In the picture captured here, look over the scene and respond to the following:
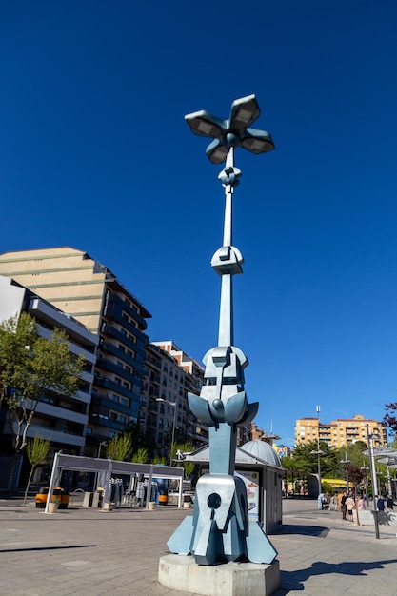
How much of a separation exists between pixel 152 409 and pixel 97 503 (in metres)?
46.4

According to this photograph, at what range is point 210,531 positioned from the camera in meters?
7.58

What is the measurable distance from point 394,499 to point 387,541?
2365 inches

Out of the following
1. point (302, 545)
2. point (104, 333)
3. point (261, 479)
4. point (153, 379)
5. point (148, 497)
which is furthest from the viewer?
point (153, 379)

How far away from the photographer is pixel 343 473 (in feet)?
241

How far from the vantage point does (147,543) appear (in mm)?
13133

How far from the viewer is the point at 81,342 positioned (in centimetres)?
5181

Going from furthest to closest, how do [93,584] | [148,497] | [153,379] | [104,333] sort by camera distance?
[153,379]
[104,333]
[148,497]
[93,584]

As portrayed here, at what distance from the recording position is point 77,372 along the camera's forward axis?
30.9 meters

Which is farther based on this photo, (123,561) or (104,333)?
(104,333)

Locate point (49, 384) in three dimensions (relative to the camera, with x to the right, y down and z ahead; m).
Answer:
(-9.55, 5.51, 29.25)

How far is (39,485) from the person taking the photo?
4053 cm

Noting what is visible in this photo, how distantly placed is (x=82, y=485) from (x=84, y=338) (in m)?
15.2

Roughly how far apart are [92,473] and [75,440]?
484cm

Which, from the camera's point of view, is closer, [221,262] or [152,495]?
[221,262]

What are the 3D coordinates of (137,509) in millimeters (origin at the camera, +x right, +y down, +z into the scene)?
(-3620, 12584, 27188)

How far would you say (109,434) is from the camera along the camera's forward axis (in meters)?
53.8

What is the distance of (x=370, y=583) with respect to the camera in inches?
351

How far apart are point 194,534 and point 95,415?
46470 mm

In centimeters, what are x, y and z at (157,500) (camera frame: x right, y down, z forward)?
(-304, 1503, 3400)

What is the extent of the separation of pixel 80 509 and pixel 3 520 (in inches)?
332

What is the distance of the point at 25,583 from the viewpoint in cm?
688

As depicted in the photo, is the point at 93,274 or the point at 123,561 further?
the point at 93,274
